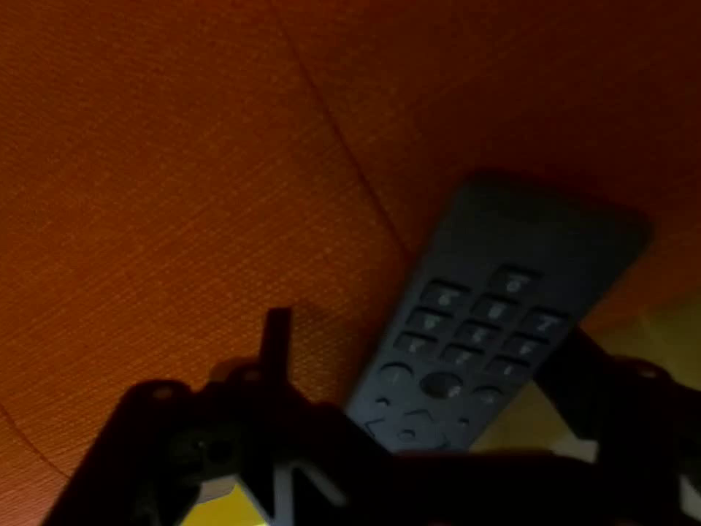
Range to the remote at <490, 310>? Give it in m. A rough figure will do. 0.15 metres.
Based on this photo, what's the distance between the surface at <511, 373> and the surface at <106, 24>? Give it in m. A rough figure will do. 0.19 metres.
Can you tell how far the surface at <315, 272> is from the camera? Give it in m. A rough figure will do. 0.17 metres.
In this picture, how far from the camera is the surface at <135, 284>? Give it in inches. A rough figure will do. 7 inches.
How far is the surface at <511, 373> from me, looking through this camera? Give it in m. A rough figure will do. 0.16 metres.
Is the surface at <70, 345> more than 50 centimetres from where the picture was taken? No.
